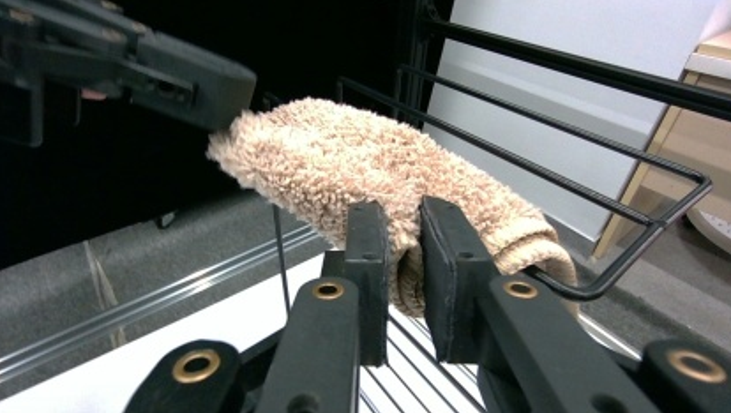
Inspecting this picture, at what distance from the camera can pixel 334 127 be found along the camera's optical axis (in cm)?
13.9

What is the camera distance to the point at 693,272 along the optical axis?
1.324m

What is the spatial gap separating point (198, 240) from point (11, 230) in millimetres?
524

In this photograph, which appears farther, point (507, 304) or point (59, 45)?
point (59, 45)

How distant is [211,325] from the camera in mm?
403

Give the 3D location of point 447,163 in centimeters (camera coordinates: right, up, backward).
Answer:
(2.2, 1.2, -10.5)

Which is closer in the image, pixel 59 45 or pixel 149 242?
pixel 59 45

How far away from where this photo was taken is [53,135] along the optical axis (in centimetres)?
104.7

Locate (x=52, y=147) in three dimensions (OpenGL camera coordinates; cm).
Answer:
(-87.2, 16.5, -106.1)

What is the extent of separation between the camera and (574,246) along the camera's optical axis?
1391mm

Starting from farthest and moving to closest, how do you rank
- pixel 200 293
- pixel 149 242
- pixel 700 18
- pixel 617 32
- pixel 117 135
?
pixel 149 242 > pixel 200 293 > pixel 117 135 > pixel 617 32 > pixel 700 18

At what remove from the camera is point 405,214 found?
0.328 ft

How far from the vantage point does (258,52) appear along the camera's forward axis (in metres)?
1.165

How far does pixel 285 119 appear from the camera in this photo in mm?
154

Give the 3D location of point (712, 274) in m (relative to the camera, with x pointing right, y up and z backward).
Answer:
(1.205, -0.236, -1.321)

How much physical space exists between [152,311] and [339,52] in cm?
104.1

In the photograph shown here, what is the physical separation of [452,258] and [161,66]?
126 millimetres

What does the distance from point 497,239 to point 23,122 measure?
0.159 metres

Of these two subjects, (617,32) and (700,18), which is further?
(617,32)

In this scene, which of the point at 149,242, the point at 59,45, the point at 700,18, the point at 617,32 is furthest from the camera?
the point at 149,242

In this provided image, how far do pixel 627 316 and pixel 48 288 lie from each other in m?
1.828

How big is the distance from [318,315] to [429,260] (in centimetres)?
3.4

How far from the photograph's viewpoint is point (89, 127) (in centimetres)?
108.8
